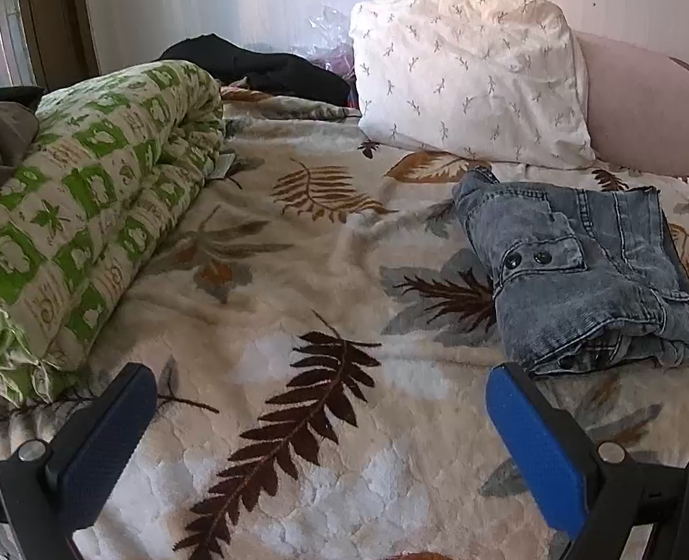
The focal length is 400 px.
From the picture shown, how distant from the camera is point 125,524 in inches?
7.02

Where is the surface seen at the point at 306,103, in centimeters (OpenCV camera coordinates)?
(-6.0, -28.7, 60.3)

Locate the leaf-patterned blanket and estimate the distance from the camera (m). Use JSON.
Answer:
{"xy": [299, 296], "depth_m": 0.332}

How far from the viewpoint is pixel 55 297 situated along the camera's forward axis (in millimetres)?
200

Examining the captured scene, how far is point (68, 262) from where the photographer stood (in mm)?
213

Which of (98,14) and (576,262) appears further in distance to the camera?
(98,14)

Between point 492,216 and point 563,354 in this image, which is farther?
point 492,216

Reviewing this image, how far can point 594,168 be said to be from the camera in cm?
54.0

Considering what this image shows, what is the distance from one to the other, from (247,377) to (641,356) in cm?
29.0

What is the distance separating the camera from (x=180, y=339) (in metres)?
0.279

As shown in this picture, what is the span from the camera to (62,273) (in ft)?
0.681

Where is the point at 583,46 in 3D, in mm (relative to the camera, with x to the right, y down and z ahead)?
(457, -419, 548)

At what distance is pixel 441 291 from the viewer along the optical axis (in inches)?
13.58

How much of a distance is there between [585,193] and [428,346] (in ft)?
0.722

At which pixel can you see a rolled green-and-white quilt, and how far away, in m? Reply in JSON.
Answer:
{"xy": [66, 219], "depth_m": 0.215}

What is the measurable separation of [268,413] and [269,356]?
4.5 cm

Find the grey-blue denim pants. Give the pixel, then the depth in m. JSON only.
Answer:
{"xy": [585, 271], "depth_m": 0.253}

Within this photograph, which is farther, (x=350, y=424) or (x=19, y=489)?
(x=350, y=424)

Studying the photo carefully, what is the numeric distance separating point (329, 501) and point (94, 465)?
0.167m

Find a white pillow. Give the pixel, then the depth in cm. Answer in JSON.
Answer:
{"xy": [467, 70], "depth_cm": 49.9}

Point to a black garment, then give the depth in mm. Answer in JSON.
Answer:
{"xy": [255, 63], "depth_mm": 630}

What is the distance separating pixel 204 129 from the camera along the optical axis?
477 millimetres
